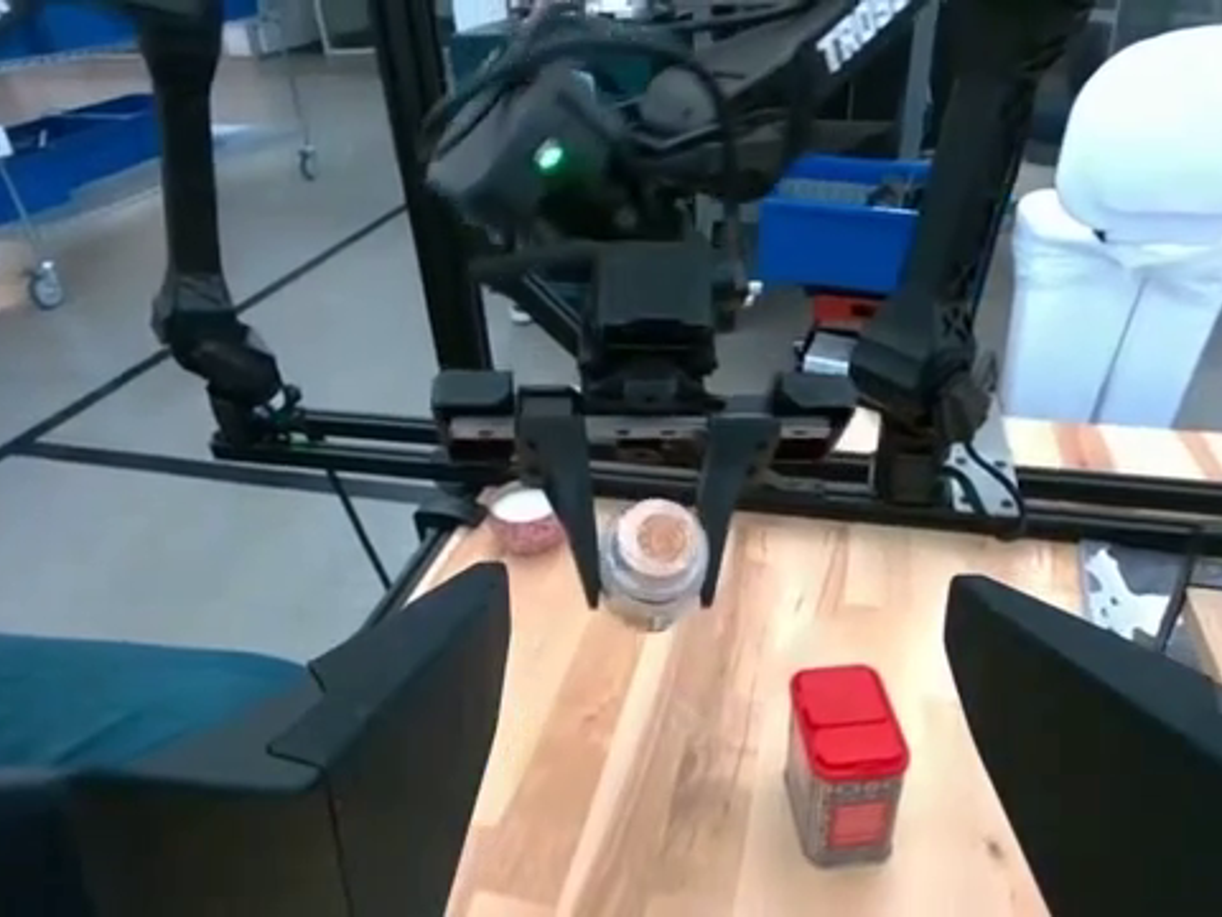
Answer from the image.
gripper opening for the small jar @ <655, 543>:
3.9 centimeters.
